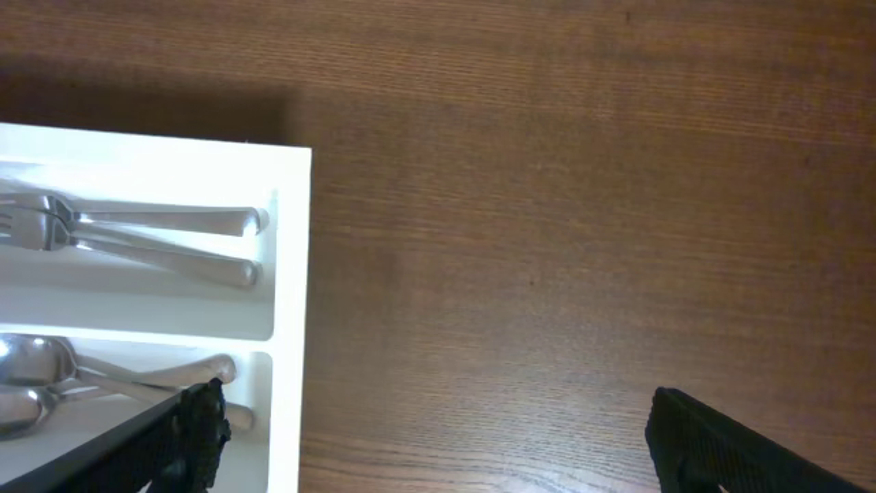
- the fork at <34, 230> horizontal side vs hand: left
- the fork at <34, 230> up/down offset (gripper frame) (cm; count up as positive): -4.5
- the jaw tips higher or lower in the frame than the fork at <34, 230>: lower
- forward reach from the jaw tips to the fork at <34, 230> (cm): 20.3
